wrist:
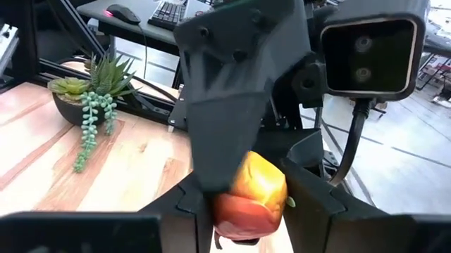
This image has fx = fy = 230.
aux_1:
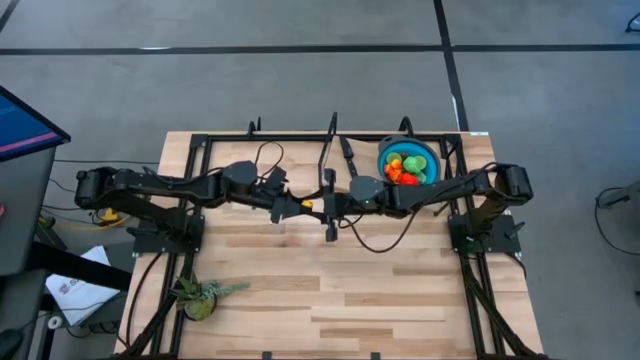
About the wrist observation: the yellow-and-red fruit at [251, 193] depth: 76 mm.
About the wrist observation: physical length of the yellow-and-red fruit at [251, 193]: 30 mm.
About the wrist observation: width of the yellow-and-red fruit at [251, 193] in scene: 20 mm.
